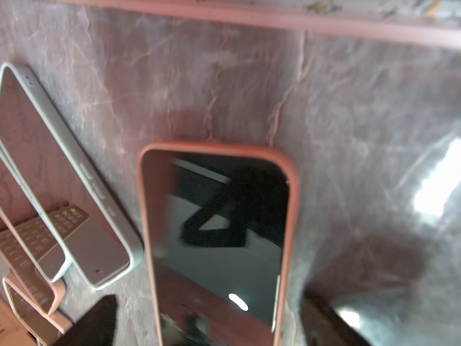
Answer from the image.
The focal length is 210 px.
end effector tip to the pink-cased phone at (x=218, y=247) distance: 1.0in.
